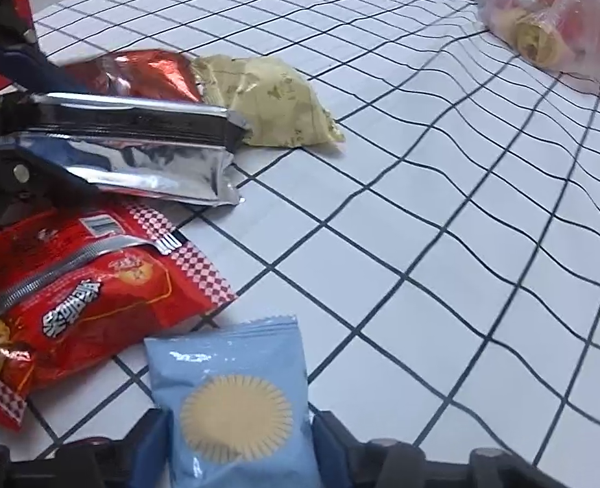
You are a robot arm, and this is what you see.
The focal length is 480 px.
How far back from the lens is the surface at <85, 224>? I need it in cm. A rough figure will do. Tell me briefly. Roughly 18 cm from the viewpoint.
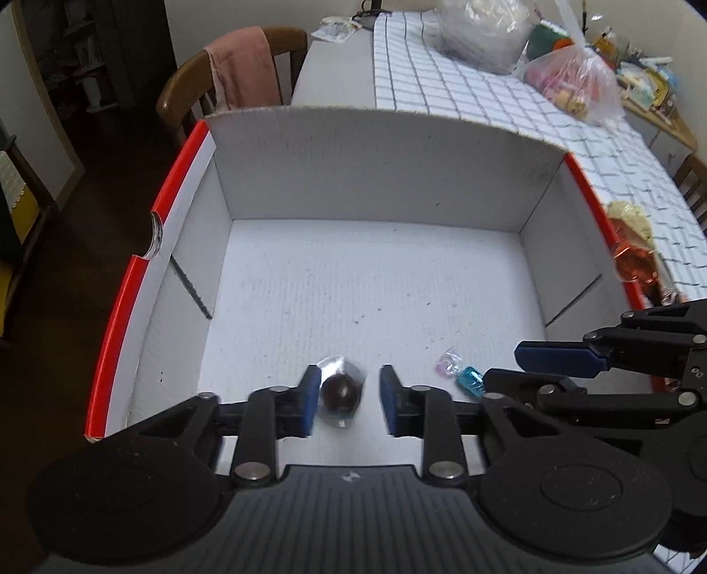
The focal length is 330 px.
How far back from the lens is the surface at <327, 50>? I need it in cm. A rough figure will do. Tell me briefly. Roughly 51 cm from the viewpoint.
